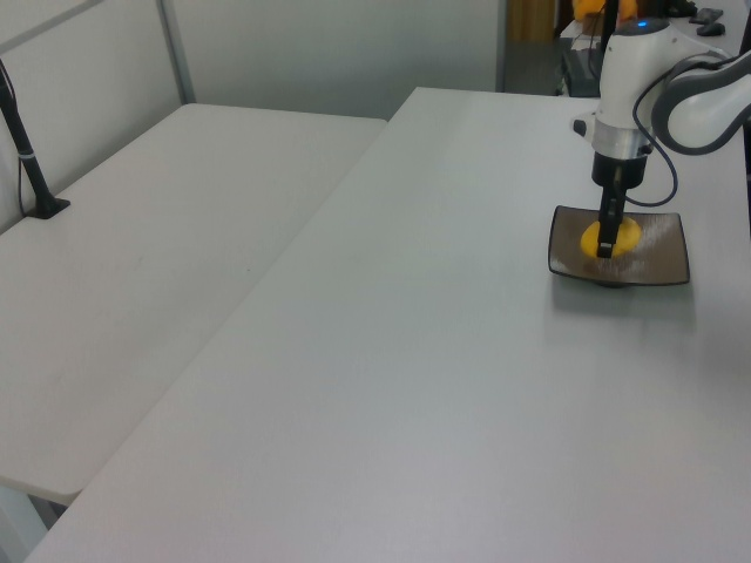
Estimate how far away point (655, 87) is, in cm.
96.1
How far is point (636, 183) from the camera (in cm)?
106.0
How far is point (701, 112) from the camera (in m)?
0.863
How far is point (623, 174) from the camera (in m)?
1.045
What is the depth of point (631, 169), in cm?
104.1
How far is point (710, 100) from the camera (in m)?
0.856
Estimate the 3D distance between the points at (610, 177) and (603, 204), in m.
0.057
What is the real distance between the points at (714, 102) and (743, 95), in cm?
3.2
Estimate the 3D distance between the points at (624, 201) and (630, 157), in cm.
8.8
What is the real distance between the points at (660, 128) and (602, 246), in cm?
25.7
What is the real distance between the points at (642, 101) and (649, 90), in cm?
1.6
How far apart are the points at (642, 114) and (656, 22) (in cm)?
11.8
